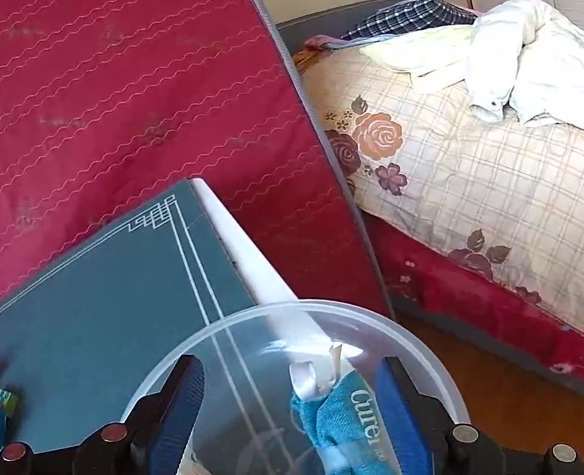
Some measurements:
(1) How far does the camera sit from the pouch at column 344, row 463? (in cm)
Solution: It's 15.3cm away.
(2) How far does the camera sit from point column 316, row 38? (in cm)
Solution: About 118.8cm from the camera.
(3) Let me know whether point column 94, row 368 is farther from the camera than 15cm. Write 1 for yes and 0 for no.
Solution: 1
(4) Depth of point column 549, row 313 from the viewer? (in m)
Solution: Close to 0.623m.
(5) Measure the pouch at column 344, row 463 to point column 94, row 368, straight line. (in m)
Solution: Around 0.278m.
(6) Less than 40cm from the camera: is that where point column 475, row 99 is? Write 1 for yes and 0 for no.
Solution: 0
